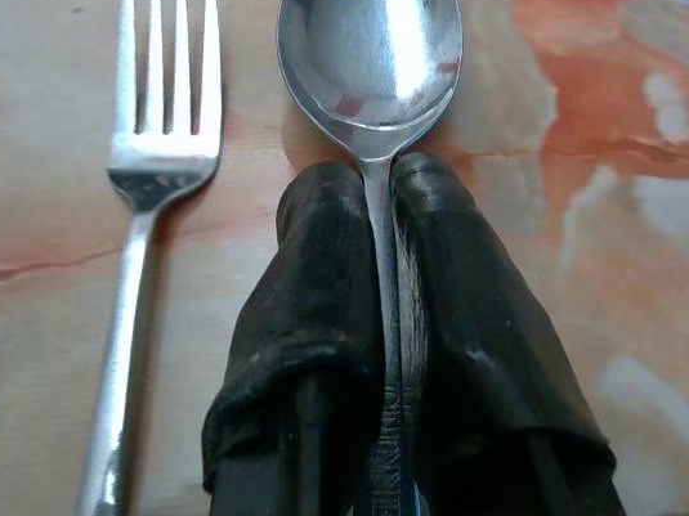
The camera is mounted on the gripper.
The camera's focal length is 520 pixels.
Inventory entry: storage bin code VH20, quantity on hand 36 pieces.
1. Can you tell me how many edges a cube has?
12 edges
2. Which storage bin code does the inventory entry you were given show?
VH20
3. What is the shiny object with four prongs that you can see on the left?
It is a metal fork.
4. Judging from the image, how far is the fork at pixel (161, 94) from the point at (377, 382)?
8.7 cm
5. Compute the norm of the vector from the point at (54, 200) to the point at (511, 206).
9.8 cm
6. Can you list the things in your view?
A fork, a spoon and two black gripper fingers.
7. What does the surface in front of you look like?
It is a flat surface with a marbled pattern in beige, orange and pale grey.
